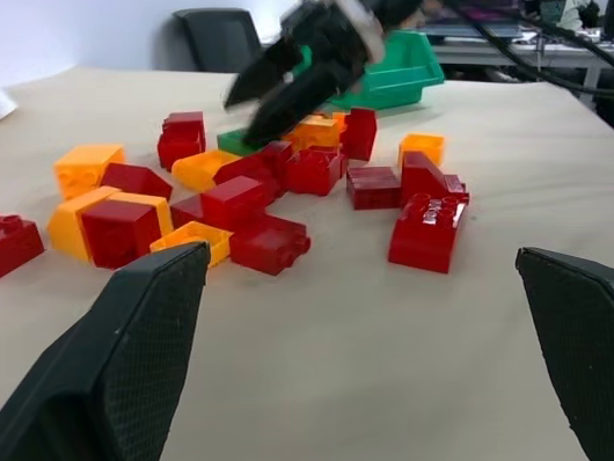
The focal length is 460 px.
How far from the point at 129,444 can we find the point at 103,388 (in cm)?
1.1

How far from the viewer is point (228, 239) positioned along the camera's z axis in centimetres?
24.5

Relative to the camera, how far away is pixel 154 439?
0.236 ft

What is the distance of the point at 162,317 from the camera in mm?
76

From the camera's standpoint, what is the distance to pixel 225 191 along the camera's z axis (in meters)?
0.251

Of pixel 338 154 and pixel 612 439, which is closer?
pixel 612 439

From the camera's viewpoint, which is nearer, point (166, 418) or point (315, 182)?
point (166, 418)

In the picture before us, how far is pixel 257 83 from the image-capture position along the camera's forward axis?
38.3cm

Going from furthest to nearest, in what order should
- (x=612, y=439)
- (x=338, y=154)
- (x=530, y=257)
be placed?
(x=338, y=154) → (x=530, y=257) → (x=612, y=439)

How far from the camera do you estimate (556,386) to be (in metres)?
0.083

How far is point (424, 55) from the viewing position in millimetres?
562

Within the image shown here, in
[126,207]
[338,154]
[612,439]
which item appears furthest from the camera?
[338,154]

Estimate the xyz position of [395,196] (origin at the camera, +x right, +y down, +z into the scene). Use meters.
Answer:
(0.060, -0.023, 0.304)

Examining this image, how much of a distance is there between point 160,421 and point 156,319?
0.017 meters

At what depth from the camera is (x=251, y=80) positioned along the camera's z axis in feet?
1.251

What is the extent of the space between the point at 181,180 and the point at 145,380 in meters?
0.280

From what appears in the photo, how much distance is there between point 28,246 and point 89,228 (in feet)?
0.162

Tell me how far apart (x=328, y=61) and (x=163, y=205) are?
15.1 cm

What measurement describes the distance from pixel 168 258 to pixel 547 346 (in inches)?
2.94

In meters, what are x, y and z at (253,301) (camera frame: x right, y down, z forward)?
(-0.026, 0.035, 0.226)

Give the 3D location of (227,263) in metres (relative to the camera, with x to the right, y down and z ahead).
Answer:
(-0.043, 0.018, 0.251)

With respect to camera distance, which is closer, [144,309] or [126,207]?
[144,309]

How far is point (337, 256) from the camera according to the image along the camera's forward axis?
260 millimetres
